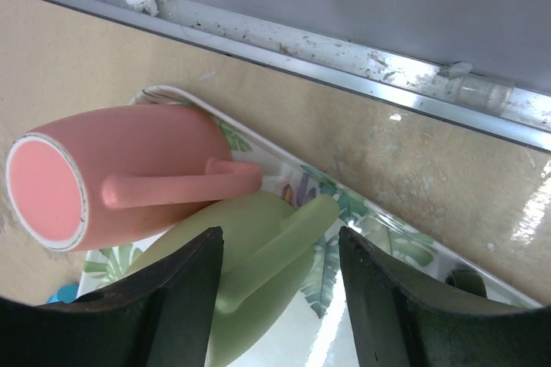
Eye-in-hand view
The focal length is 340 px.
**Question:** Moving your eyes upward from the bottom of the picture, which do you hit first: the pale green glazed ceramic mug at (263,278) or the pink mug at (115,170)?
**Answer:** the pale green glazed ceramic mug

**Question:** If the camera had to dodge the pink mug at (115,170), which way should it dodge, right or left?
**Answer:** right

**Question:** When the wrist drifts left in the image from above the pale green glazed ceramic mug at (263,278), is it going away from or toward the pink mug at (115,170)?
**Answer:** toward

